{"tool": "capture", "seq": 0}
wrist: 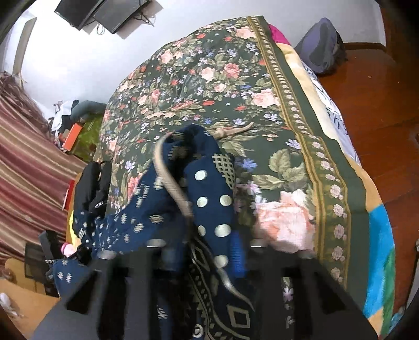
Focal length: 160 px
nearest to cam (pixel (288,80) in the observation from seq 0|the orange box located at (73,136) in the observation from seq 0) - pixel (288,80) in the observation from seq 0
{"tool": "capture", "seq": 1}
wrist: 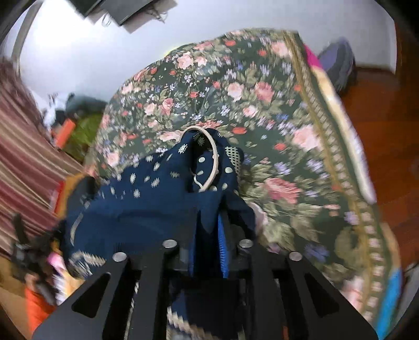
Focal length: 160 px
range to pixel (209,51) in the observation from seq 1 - 33.4 cm
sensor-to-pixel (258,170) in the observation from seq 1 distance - 22.8 cm
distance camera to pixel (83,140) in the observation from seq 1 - 119.8 cm
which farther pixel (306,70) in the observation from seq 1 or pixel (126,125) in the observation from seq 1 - pixel (126,125) in the observation from seq 1
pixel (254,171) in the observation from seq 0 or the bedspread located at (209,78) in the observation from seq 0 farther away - the bedspread located at (209,78) in the observation from seq 0
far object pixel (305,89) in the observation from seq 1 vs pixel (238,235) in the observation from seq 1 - pixel (305,89) in the observation from seq 1
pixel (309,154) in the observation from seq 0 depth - 14.6 cm
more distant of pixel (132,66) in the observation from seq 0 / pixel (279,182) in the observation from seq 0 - pixel (132,66) in the observation from seq 0
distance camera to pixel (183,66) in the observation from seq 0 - 40.2 cm
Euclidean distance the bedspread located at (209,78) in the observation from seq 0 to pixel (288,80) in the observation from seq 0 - 21.4 cm
